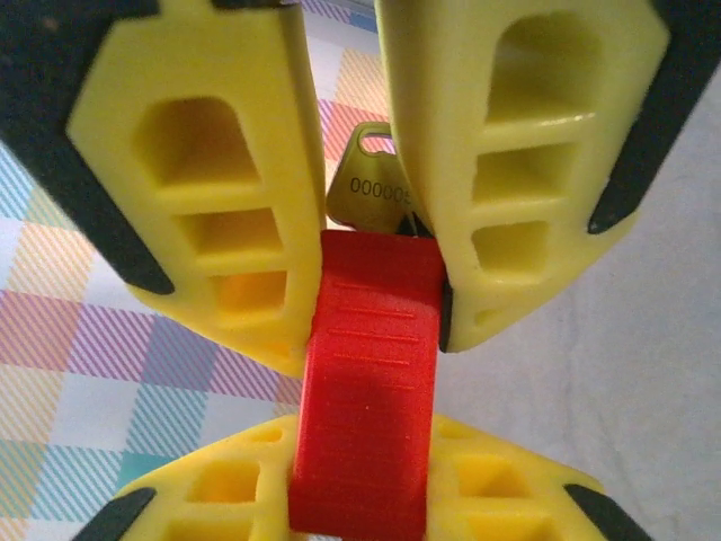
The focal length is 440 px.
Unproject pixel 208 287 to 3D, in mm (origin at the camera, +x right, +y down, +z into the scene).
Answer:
(-18, 2, 56)

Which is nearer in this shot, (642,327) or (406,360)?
(406,360)

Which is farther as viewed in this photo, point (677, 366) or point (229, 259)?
point (677, 366)

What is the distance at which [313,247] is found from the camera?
5.2cm

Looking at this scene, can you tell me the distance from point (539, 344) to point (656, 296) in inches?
4.18

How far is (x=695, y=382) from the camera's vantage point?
22.3 cm

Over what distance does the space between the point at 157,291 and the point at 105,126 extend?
0.024m

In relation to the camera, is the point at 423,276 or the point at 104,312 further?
the point at 104,312

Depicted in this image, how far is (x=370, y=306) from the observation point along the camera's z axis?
2.62 inches

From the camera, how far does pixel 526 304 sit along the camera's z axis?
6.5 centimetres

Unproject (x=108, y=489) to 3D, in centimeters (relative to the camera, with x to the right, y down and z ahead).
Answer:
(-31.0, 27.5, 55.3)

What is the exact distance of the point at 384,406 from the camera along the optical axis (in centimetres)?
6.5

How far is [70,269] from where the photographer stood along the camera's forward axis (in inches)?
22.02

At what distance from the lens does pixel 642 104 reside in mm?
40

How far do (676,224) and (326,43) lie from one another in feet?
1.857

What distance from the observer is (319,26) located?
2.170ft

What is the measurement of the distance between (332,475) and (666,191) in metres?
0.286

